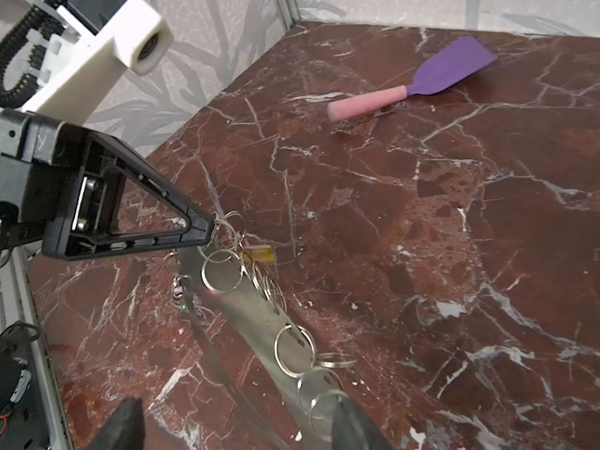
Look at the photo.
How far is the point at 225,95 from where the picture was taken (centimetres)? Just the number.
70.8
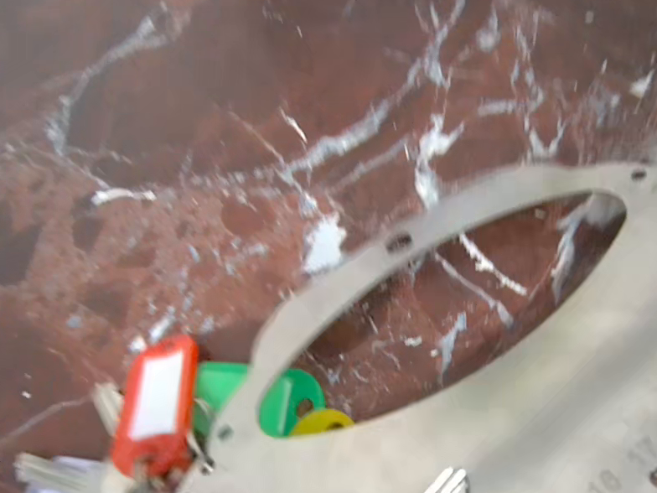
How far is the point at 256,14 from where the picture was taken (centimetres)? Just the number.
26.9
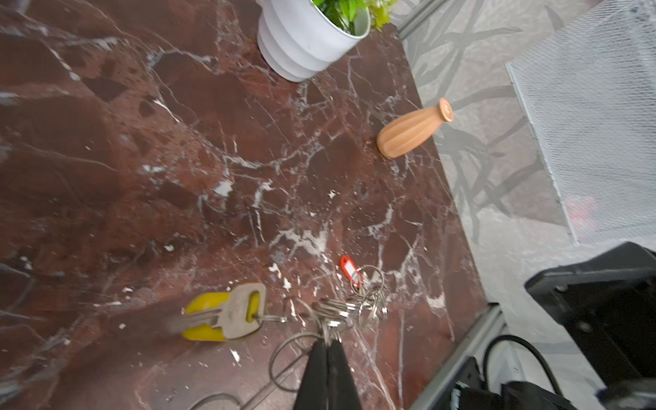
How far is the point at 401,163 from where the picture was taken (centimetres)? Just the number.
53.7
